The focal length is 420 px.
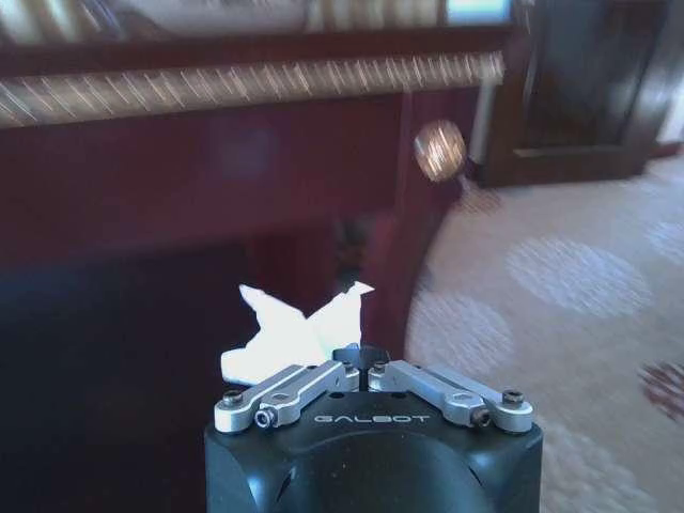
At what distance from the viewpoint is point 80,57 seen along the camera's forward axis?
0.235 m

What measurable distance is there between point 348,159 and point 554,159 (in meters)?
1.943

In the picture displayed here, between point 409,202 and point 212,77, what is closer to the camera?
point 212,77

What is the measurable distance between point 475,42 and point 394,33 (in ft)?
0.209

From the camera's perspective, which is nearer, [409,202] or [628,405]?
[409,202]

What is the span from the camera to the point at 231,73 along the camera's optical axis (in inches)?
10.29

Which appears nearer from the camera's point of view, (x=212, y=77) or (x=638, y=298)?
(x=212, y=77)

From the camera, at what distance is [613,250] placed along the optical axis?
1.526 metres

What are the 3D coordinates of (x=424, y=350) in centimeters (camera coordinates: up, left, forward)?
(-24.6, -23.7, 113.2)

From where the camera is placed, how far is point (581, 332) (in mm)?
1178

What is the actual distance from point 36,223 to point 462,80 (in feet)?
1.043

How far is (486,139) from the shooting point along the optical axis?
187.2cm

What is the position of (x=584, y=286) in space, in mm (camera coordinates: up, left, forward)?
(-90, -802, 1351)

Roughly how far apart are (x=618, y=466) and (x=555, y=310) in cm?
49.0

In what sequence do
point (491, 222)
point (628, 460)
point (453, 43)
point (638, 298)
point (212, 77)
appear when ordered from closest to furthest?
point (212, 77) < point (453, 43) < point (628, 460) < point (638, 298) < point (491, 222)

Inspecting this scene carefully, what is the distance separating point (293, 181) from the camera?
1.028 ft

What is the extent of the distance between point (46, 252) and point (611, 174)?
7.754 ft

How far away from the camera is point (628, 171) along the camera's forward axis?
2039 mm

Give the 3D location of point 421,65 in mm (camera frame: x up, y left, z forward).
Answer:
(140, -61, 300)

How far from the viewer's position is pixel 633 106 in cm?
185.1

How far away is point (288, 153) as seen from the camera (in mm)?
301

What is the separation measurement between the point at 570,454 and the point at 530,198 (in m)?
1.297

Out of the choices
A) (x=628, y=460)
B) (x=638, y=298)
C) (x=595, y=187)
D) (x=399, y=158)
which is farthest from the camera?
(x=595, y=187)
